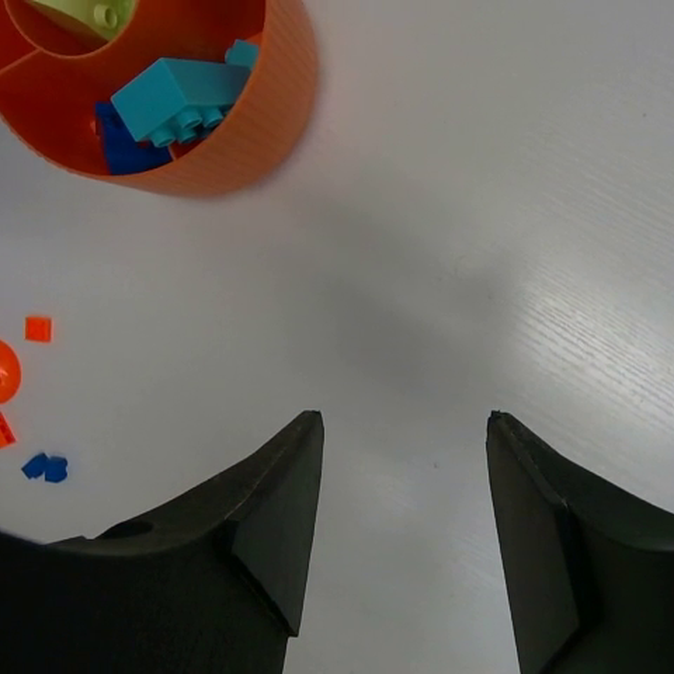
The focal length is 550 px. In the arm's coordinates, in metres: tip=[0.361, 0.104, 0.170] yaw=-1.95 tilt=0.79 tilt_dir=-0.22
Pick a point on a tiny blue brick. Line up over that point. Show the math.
Tiny blue brick: pixel (177, 98)
Where the gripper would land: (454, 356)
Offset right in the picture ≈ -0.101 m
Offset up in the picture ≈ 0.113 m
Picture right, in the arm's axes = (cos(yaw), sin(yaw)) = (cos(-1.95), sin(-1.95)) = (-0.370, -0.929)
Picture up, in the arm's axes = (-sin(yaw), cos(yaw)) = (0.929, -0.370)
Move = offset right × picture right + offset up × picture up = -0.101 × (-0.370, -0.929) + 0.113 × (0.929, -0.370) = (0.142, 0.052) m
Target = tip + move = (0.361, 0.104) + (0.142, 0.052) = (0.503, 0.156) m
Distance to move = √(0.142² + 0.052²) = 0.151 m
Lined up to begin with (within 0.02 m)? 0.151 ≥ 0.02, so no
